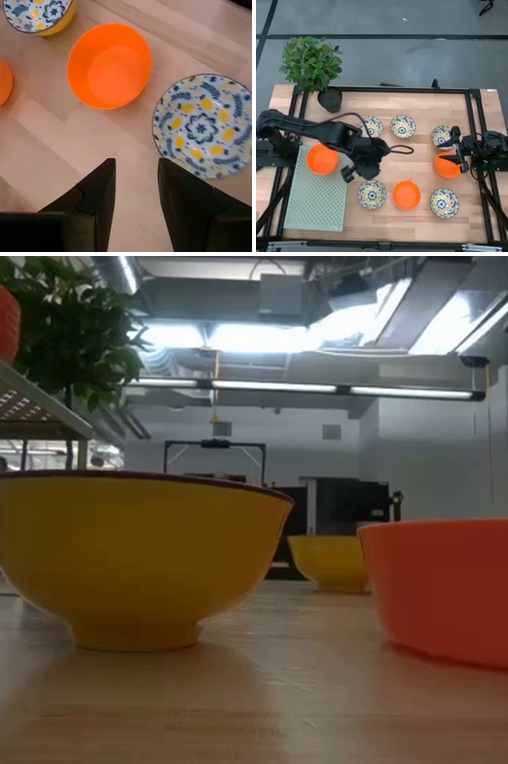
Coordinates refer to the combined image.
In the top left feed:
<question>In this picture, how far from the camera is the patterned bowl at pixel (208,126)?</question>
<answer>Approx. 0.306 meters.</answer>
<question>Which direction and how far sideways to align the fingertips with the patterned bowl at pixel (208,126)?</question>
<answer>Right: 0.112 meters.</answer>
